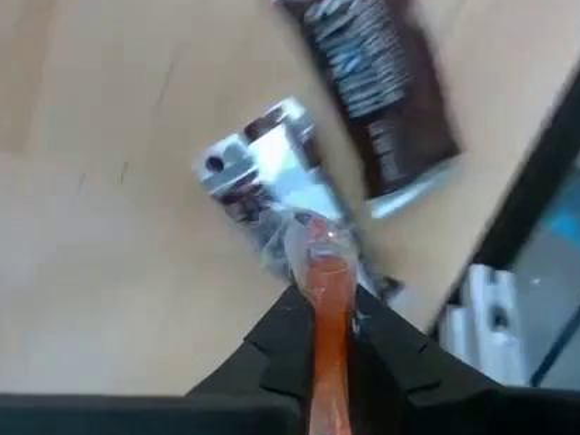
- depth from camera for the orange-red wrapped candy near column 323, row 287
- roughly 9.6 centimetres
- camera to the black frame rail near column 539, row 166 longer than camera to the silvery candy near column 258, row 168?
- yes
- Which of the dark brown candy bar near column 373, row 68 and the spot at column 392, row 344 is the camera farther from?
- the dark brown candy bar near column 373, row 68
- Guess how far the spot at column 330, row 186 is from the lens.
- roughly 12.6 centimetres
- How far is the spot at column 445, row 328 from where the picture was taken?
- roughly 17.0 centimetres
- Let me know the depth of the spot at column 3, row 176.
- roughly 10.5 centimetres
- What depth does the camera see the spot at column 362, row 24 at?
- roughly 10.6 centimetres
